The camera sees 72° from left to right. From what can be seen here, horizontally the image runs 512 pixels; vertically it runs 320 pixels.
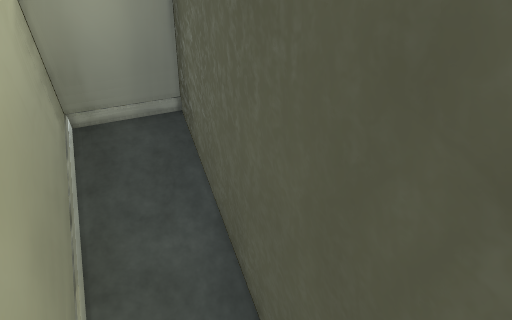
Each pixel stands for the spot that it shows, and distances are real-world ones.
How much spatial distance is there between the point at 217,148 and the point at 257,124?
56.5 centimetres

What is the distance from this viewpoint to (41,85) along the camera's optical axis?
1573mm

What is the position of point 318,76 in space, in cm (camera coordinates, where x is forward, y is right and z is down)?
(61.0, 10.9, -14.5)

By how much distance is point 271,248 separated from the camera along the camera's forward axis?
107.9 centimetres

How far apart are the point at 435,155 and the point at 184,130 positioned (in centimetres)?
182.4

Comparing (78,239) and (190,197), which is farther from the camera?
(190,197)

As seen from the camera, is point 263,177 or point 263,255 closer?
point 263,177

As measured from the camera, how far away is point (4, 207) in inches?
34.35

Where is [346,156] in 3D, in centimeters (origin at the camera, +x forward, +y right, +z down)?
(58.1, 15.0, -0.6)

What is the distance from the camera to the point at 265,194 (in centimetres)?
102.1

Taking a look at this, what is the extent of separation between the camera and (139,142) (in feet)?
6.59

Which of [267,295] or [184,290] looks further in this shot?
[184,290]

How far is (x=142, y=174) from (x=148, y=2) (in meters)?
0.86

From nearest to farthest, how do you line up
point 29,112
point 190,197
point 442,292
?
point 442,292 < point 29,112 < point 190,197

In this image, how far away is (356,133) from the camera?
54.2 centimetres

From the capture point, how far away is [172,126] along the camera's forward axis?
2.12 m

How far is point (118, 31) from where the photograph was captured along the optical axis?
173.7 centimetres

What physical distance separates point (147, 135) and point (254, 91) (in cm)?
129.1

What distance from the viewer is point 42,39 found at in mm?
1636

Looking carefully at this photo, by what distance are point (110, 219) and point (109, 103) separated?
0.72 metres

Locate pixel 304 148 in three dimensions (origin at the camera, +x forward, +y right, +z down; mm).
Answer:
(721, 100, -24)

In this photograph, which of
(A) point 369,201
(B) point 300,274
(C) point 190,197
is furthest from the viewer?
(C) point 190,197

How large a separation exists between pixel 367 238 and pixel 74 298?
1.20 metres
